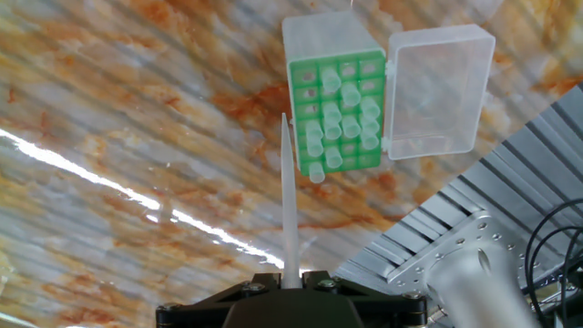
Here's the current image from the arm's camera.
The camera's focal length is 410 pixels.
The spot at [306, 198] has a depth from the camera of 63.5 centimeters.
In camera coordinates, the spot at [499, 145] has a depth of 61.0 centimeters.
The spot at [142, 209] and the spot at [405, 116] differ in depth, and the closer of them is the spot at [405, 116].
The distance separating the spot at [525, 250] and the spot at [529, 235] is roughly 3.1 centimeters.
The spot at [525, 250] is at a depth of 75.9 centimeters.
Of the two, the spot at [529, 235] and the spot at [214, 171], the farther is the spot at [529, 235].
